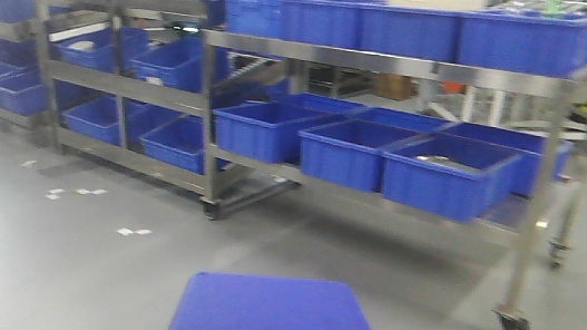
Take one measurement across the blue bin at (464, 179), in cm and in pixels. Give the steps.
Physical size ≈ 44.5 cm
Edges: (387, 162), (510, 190)
Size in pixels = √((510 − 387)² + (190 − 162)²) = 126 px
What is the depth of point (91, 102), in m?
3.318
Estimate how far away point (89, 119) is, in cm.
330.5
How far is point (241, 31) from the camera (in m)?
2.214
